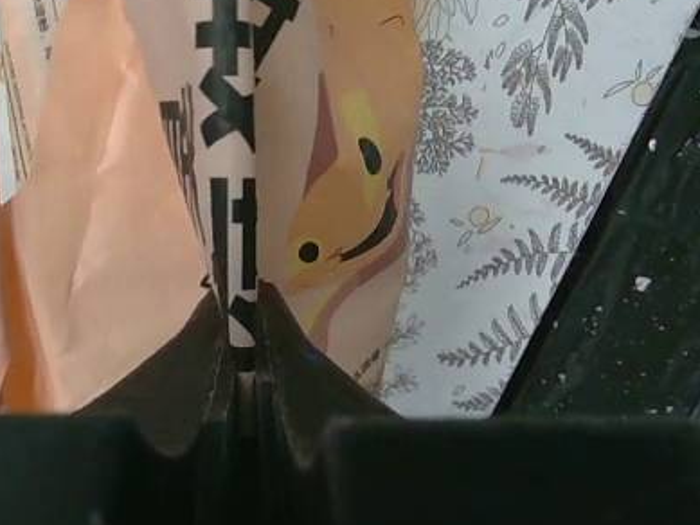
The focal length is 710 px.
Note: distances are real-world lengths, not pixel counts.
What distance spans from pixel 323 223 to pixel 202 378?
0.210 feet

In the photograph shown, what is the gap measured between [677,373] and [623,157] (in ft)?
0.282

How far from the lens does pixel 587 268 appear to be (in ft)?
0.925

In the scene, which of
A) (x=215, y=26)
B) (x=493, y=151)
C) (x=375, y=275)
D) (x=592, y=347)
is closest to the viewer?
(x=215, y=26)

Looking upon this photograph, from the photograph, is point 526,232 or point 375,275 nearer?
point 375,275

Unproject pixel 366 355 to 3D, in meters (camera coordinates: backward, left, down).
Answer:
(-0.189, -0.004, 0.024)

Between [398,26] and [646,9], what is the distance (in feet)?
0.415

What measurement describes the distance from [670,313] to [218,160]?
0.238 m

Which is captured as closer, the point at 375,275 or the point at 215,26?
the point at 215,26

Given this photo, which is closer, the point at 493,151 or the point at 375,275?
the point at 375,275

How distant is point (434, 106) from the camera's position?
0.263 metres

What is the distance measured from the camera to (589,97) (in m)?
0.266

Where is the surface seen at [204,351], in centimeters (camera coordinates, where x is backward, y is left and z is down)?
(-10.1, 2.1, 1.3)

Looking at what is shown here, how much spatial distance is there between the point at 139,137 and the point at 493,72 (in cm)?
17.1

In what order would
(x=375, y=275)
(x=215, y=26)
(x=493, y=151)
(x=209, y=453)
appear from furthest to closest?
(x=493, y=151) → (x=375, y=275) → (x=215, y=26) → (x=209, y=453)

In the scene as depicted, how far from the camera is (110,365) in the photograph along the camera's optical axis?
12.8 centimetres

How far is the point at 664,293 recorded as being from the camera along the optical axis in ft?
0.935

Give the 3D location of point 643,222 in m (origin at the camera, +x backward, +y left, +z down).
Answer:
(-0.279, -0.109, -0.016)

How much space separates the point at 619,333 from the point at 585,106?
0.088 m

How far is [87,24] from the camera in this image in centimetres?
12.4

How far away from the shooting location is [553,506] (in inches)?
1.31

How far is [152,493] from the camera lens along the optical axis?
0.143 feet

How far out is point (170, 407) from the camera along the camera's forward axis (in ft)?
0.265
